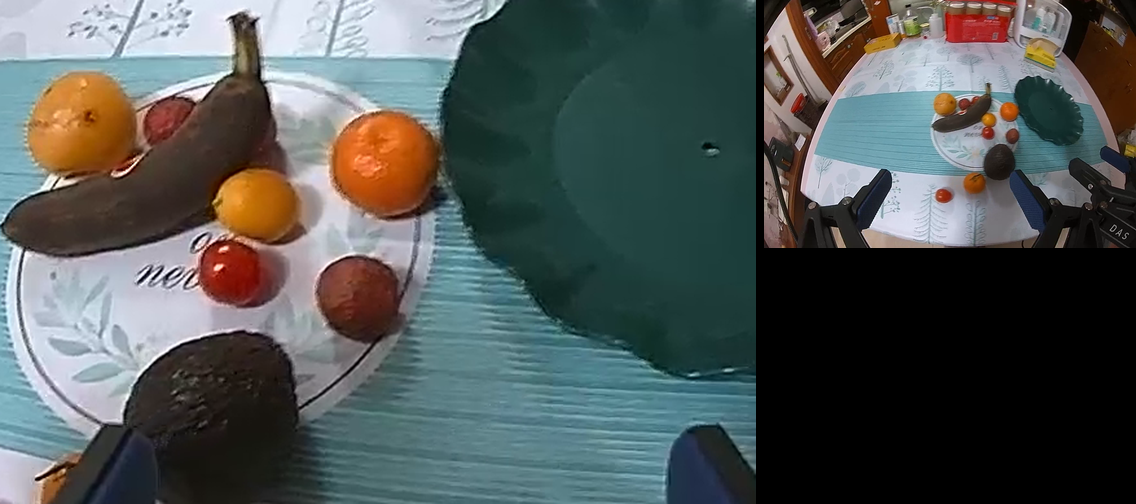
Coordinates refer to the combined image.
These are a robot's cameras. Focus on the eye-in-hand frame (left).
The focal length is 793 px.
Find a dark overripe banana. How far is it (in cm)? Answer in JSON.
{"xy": [151, 192], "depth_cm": 32.5}
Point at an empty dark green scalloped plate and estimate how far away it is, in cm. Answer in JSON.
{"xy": [701, 160], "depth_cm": 33.8}
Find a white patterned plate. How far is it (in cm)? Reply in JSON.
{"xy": [99, 328], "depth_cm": 32.4}
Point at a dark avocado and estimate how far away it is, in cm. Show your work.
Position in the image: (215, 401)
Opposite edges: (182, 343), (258, 499)
Size in the image = sqrt((258 - 182)**2 + (499 - 343)**2) = 174 px
Actual size ~ 5.8 cm
Depth = focal length * actual size / size in the image = 793 * 5.8 / 174 = 26.4 cm
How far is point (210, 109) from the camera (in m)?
0.32
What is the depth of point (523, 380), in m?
0.30
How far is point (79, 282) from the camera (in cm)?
33.9
